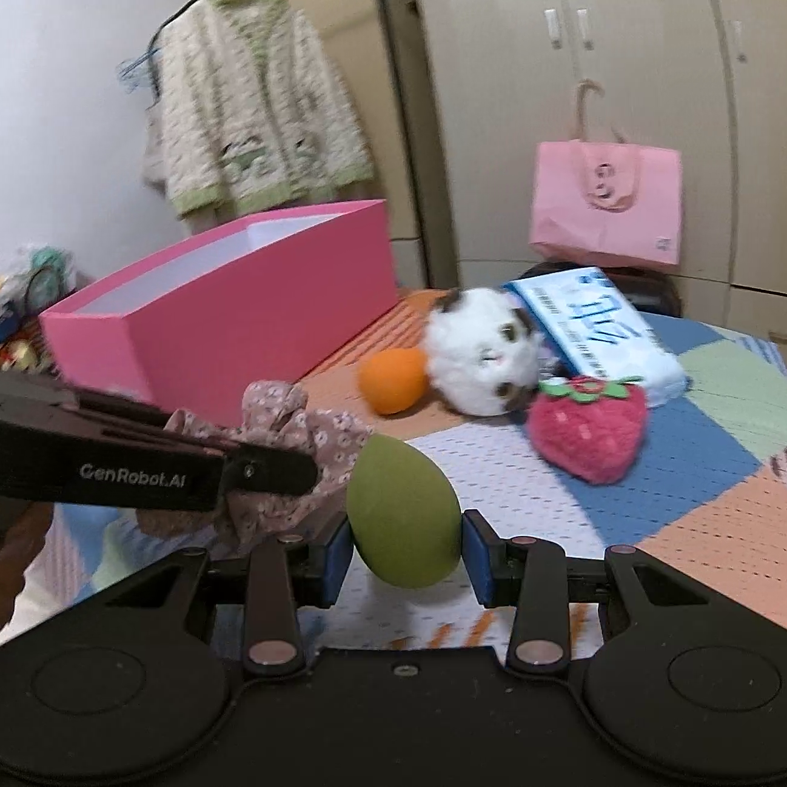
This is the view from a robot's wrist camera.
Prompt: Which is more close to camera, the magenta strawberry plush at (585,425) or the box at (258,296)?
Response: magenta strawberry plush

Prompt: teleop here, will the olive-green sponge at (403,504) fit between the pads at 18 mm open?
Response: Nope

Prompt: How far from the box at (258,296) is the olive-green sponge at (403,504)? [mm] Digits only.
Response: 221

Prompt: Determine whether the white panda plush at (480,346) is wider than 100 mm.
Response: Nope

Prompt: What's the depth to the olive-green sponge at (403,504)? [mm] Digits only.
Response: 131

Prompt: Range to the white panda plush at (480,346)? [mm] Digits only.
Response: 239

